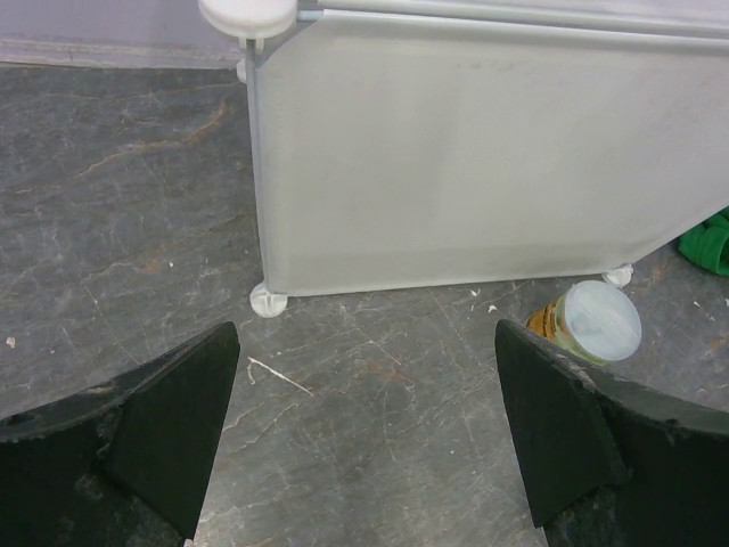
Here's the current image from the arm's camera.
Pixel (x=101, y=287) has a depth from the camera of 41 cm.
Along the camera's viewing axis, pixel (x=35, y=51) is 50 cm out.
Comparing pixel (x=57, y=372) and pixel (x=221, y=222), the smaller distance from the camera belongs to pixel (x=57, y=372).
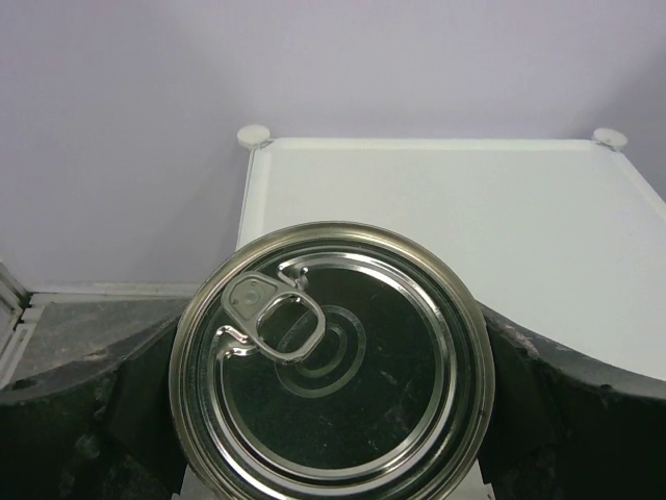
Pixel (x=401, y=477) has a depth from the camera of 10 cm.
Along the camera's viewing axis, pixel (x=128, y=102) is 44 cm out.
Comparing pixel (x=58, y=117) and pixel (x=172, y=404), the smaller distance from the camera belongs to pixel (x=172, y=404).
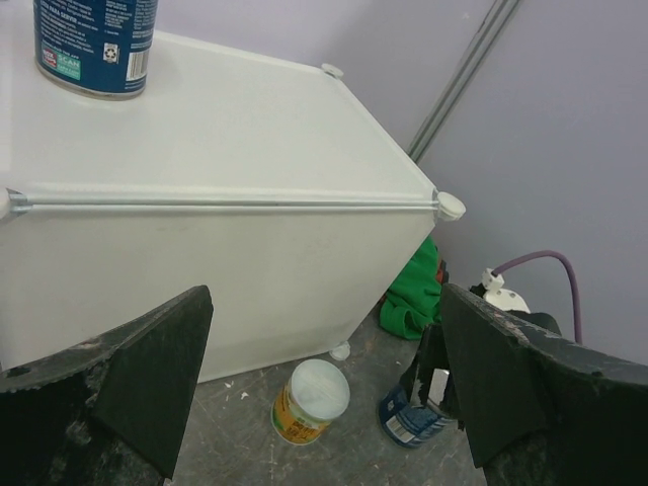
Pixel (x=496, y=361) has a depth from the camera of 10 cm.
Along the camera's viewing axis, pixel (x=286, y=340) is 51 cm out.
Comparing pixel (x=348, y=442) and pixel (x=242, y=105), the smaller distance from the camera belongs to pixel (x=242, y=105).
